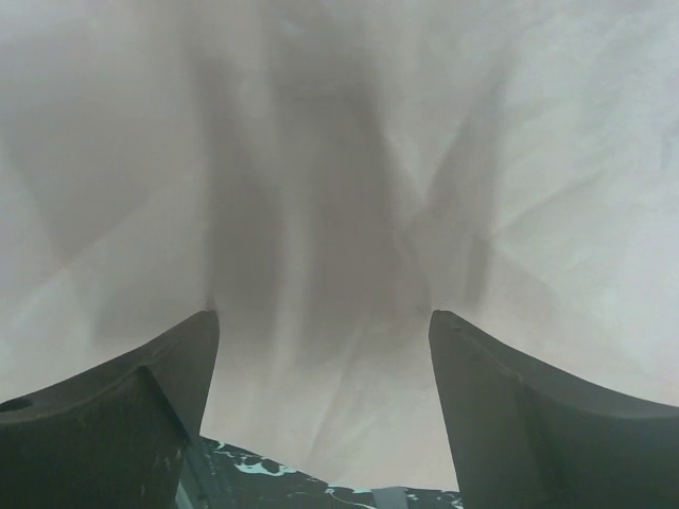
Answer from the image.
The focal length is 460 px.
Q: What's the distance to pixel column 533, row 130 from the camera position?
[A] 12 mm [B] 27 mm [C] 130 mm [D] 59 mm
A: [C]
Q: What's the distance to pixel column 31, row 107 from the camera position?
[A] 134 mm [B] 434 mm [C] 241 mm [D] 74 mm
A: [A]
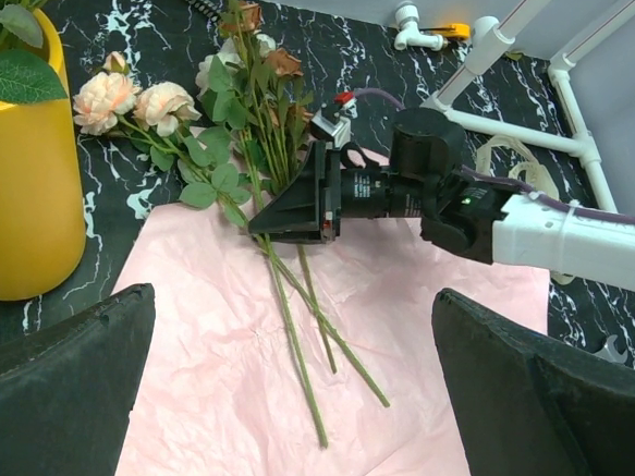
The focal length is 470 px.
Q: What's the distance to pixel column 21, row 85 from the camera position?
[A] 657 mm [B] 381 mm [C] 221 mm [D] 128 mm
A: [C]
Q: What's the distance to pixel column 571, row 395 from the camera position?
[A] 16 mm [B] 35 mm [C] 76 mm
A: [C]
